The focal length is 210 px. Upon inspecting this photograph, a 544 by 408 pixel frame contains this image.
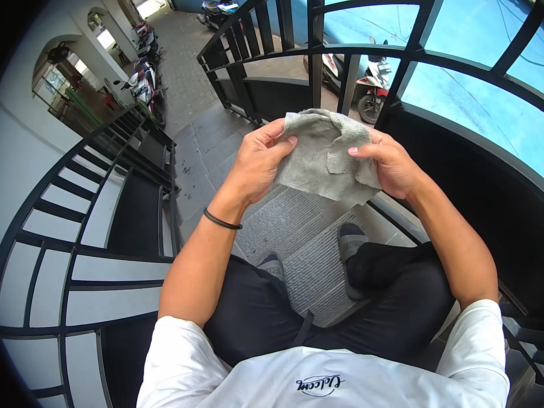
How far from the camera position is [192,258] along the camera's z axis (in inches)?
10.45

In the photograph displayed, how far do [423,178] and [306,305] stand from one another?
65.4 centimetres

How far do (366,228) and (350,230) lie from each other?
2.95 inches

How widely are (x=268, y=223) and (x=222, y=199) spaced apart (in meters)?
0.726

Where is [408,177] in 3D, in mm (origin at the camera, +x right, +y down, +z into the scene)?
(174, -35, 228)

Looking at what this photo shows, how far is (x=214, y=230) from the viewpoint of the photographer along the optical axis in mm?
270

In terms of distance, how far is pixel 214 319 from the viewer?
314 millimetres

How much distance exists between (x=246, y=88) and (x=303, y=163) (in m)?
1.071

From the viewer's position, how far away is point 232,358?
1.015ft

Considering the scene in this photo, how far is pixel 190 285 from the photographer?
261mm

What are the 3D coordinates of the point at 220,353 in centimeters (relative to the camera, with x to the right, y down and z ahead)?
(-10.4, 27.2, 30.8)

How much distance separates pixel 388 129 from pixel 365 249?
14.62 inches

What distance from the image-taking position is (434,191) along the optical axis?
0.222 meters

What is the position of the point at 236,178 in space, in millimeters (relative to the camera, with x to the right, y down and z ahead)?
(-45, -32, 261)

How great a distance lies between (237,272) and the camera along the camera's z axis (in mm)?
348

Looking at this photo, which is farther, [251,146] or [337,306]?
[337,306]

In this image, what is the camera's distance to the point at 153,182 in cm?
122.8

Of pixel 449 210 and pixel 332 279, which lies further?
pixel 332 279

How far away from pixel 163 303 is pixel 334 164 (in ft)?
1.084

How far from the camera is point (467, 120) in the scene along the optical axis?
142.9 cm
